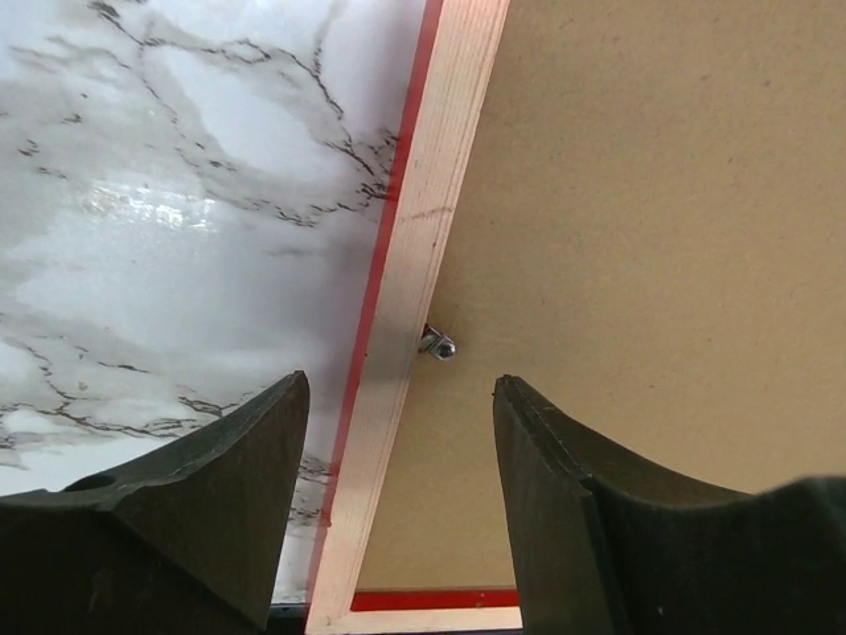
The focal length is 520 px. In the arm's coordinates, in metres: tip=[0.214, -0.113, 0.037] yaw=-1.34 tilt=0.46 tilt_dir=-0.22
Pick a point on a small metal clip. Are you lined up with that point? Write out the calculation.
Small metal clip: pixel (439, 344)
Going straight down, the gripper lands at: (394, 357)
Error right in the image ≈ 0.016 m
Error up in the image ≈ 0.000 m
Image right, in the arm's axes = (cos(yaw), sin(yaw)) = (cos(-1.34), sin(-1.34)) = (0.229, -0.973)
Image up, in the arm's axes = (-sin(yaw), cos(yaw)) = (0.973, 0.229)
Move = error right × image right + error up × image up = 0.016 × (0.229, -0.973) + 0.000 × (0.973, 0.229) = (0.004, -0.016) m
Target = tip + move = (0.214, -0.113) + (0.004, -0.016) = (0.218, -0.129) m
Distance to move = √(0.004² + (-0.016)²) = 0.016 m
Lined up (within 0.02 m)? 0.016 < 0.02, so yes
